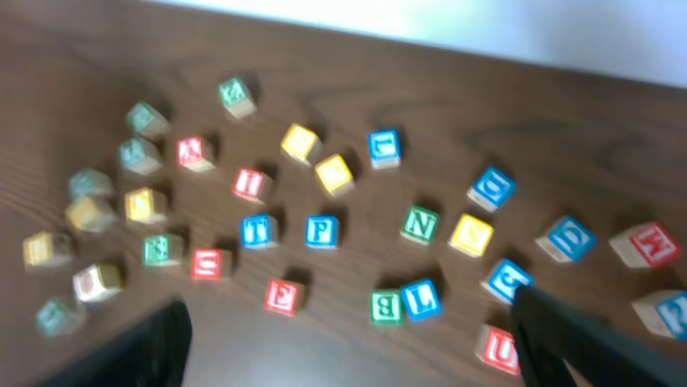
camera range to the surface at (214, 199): 41.5 centimetres
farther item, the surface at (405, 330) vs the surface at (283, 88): The surface at (283, 88)
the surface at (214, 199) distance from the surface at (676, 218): 47.8 centimetres
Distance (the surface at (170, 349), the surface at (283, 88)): 39.2 centimetres
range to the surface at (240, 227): 40.0 centimetres
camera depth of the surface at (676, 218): 32.9 centimetres
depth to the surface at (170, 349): 8.2 centimetres
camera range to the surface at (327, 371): 34.7 centimetres
